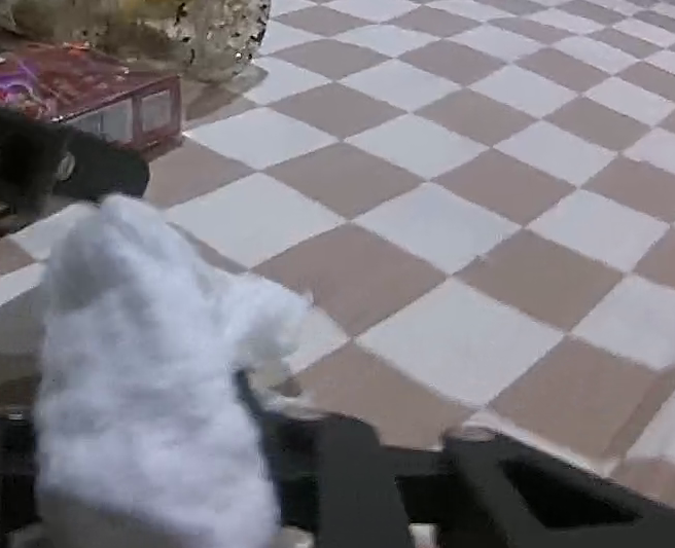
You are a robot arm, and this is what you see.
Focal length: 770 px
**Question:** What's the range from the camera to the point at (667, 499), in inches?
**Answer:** Roughly 6.0 inches from the viewpoint.

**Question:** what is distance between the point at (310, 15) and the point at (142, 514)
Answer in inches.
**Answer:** ~13.4 inches

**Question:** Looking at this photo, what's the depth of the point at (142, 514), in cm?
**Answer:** About 8.4 centimetres from the camera.

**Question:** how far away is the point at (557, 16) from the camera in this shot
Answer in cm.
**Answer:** 42.8 centimetres from the camera.

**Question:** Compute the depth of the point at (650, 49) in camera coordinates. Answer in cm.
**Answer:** The depth is 40.6 centimetres.

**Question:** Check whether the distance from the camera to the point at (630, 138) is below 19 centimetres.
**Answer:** No.

